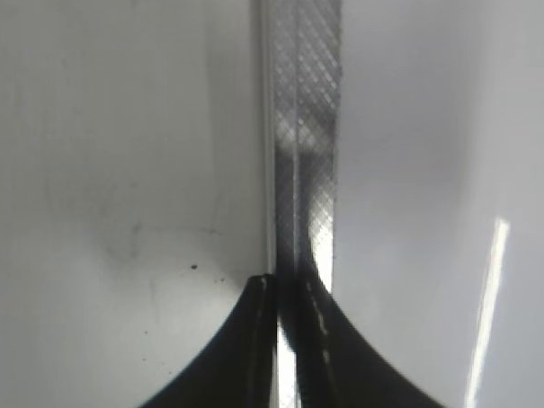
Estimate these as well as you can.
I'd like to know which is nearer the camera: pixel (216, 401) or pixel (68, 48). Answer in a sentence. Of the two, pixel (216, 401) and pixel (68, 48), the one nearest the camera is pixel (216, 401).
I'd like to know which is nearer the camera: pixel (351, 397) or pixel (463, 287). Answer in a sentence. Of the two, pixel (351, 397) and pixel (463, 287), the one nearest the camera is pixel (351, 397).
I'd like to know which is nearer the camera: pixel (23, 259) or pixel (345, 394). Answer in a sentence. Of the two, pixel (23, 259) and pixel (345, 394), the one nearest the camera is pixel (345, 394).
